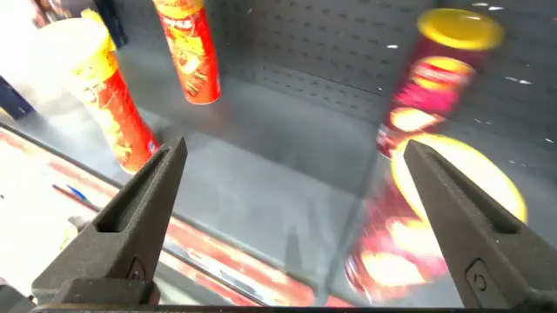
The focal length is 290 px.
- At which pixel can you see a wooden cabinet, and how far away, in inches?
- I can't answer that: there isn't a wooden cabinet in the photo.
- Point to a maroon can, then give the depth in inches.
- 435,78, 13 in
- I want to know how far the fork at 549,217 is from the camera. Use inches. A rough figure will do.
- I don't see a fork.
